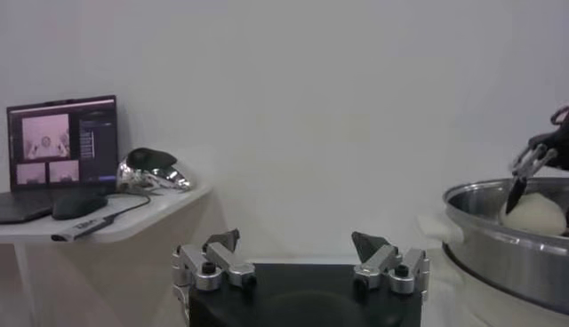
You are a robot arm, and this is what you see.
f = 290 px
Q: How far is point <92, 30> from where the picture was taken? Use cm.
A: 80.4cm
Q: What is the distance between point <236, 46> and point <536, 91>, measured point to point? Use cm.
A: 68.4cm
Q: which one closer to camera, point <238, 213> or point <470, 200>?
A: point <470, 200>
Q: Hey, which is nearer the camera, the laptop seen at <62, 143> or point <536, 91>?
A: point <536, 91>
